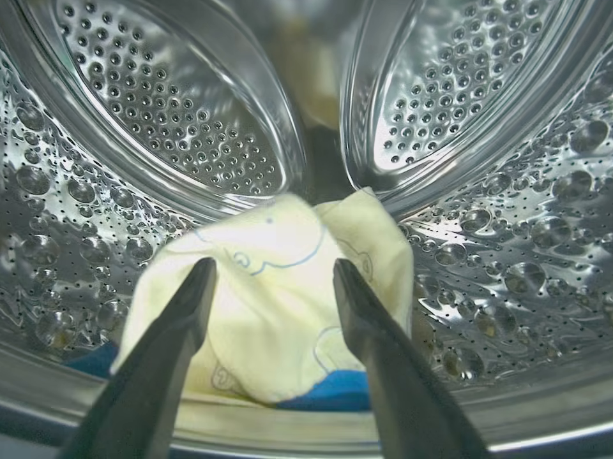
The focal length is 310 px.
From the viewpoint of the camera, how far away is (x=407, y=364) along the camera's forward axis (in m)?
0.069

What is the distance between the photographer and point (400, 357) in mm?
71

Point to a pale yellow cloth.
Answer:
[269, 299]

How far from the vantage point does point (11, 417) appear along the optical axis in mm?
102

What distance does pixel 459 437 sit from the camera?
2.20 inches

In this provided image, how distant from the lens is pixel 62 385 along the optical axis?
124 millimetres
